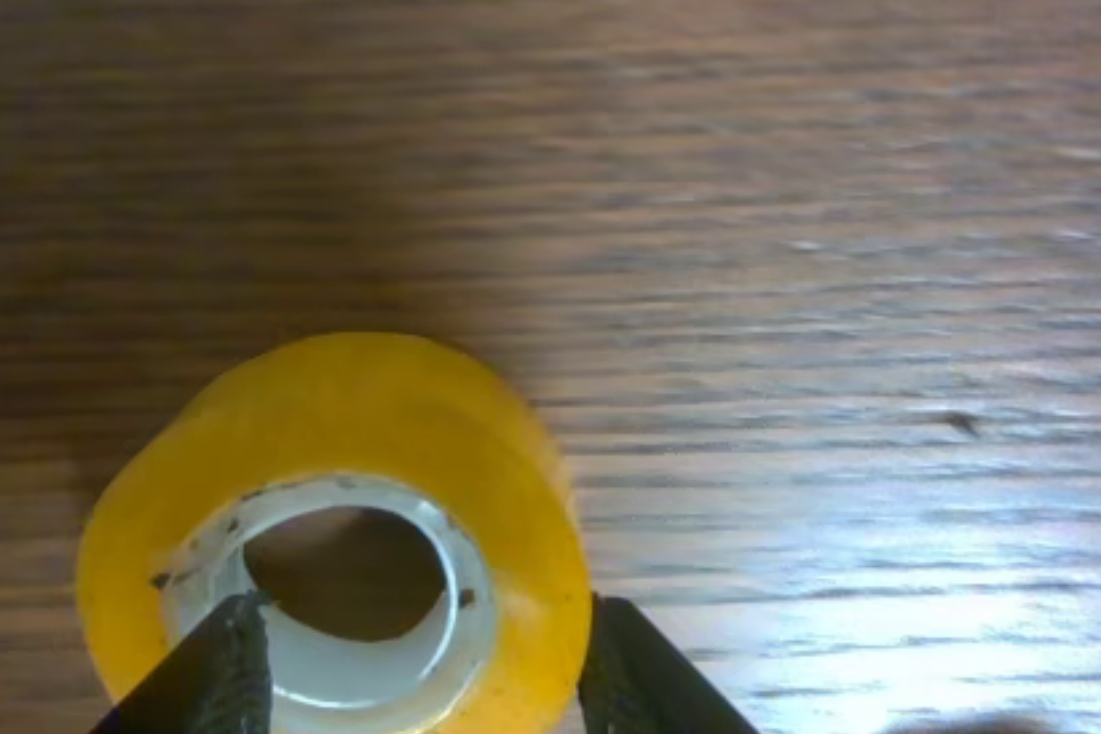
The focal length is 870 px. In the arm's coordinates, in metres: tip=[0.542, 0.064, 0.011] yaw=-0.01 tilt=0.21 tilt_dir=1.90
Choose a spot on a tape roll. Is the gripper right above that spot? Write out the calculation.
Tape roll: pixel (362, 419)
Going straight down, the gripper lands at: (427, 630)
Offset right in the picture ≈ -0.007 m
Offset up in the picture ≈ 0.025 m
Picture right, in the arm's axes = (cos(yaw), sin(yaw)) = (cos(-0.01), sin(-0.01)) = (1.000, -0.010)
Picture up, in the arm's axes = (-sin(yaw), cos(yaw)) = (0.010, 1.000)
Move = offset right · picture right + offset up · picture up = -0.007 · (1.000, -0.010) + 0.025 · (0.010, 1.000) = (-0.007, 0.025) m
Goal = tip + move = (0.542, 0.064) + (-0.007, 0.025) = (0.535, 0.089) m
Distance to move = √((-0.007)² + 0.025²) = 0.026 m
Lined up (within 0.02 m)? 0.026 ≥ 0.02, so no
